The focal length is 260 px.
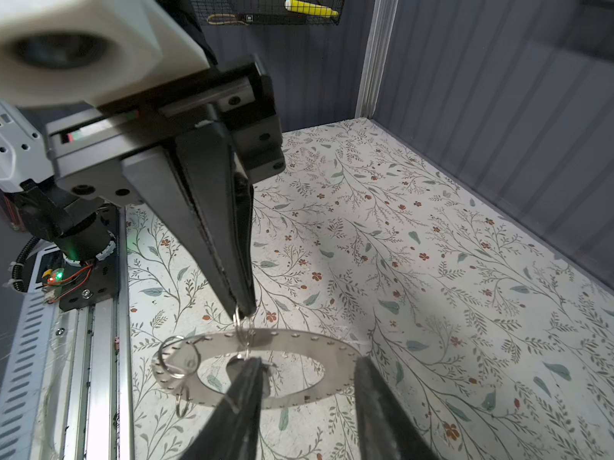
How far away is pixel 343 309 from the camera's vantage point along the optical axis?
39.1 cm

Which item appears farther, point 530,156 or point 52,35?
point 530,156

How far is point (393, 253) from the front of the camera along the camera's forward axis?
1.535 ft

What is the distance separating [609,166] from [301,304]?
1.795 feet

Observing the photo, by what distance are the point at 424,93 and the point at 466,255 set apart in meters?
0.44

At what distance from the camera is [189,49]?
0.10 m

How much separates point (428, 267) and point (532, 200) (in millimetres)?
297

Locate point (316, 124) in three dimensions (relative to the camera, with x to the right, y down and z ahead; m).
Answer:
(0.032, -0.323, 0.833)

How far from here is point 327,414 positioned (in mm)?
303

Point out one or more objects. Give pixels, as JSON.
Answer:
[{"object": "keyring", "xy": [314, 343]}]

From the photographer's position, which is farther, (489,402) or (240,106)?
(489,402)

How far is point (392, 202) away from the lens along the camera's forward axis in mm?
560

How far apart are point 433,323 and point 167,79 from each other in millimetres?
414

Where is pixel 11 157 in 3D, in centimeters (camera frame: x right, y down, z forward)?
(-33.5, -7.8, 29.4)

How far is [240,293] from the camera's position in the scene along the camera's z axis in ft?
0.39

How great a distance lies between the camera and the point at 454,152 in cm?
65.5

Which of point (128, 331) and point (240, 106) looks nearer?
point (240, 106)

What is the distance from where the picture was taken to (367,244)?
0.48 meters
